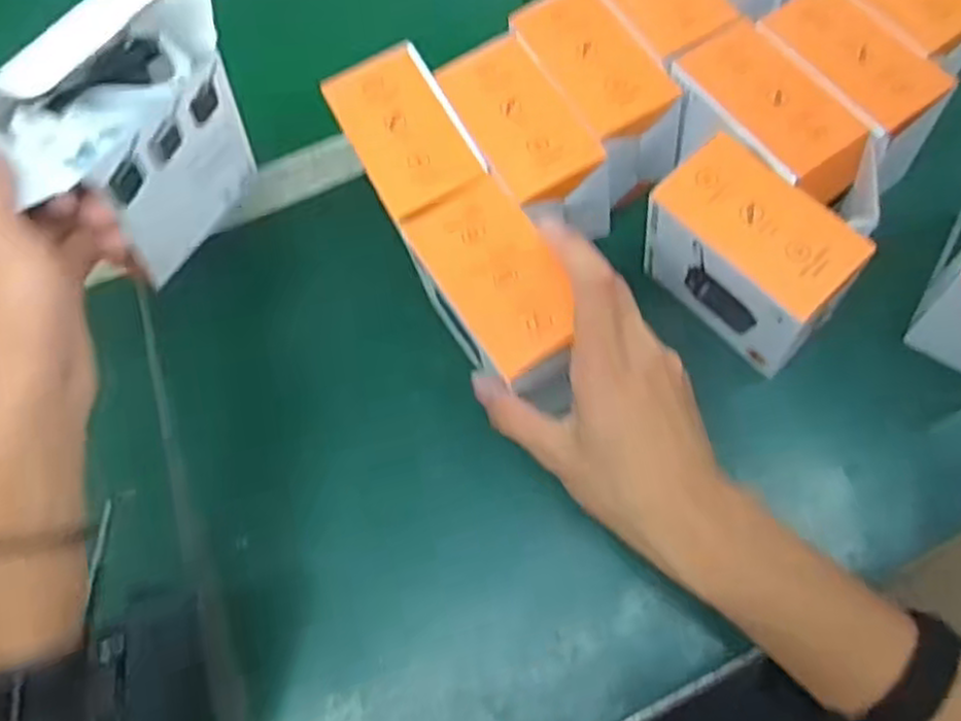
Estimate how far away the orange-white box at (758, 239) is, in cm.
45.8
